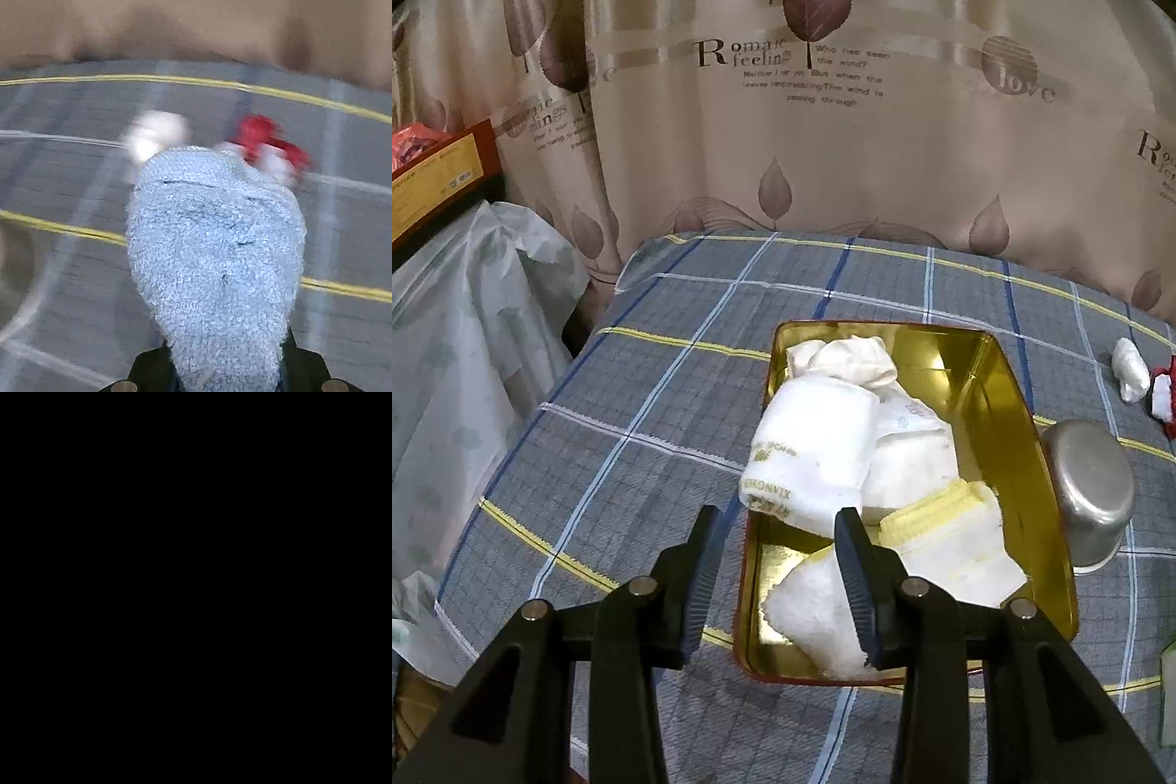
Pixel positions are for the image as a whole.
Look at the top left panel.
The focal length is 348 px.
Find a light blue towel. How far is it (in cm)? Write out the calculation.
Position in the image: (218, 258)
Edges: (145, 303), (294, 303)
Size in the image = 294 - 145 = 149 px
Physical size ≈ 4.5 cm
Distance = focal length · physical size / size in the image = 348 · 4.5 / 149 = 10.5 cm
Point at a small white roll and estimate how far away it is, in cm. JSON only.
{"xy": [156, 134], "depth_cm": 29.3}
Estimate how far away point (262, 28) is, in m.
0.352
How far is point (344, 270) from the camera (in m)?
0.258
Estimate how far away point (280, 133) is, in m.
0.341
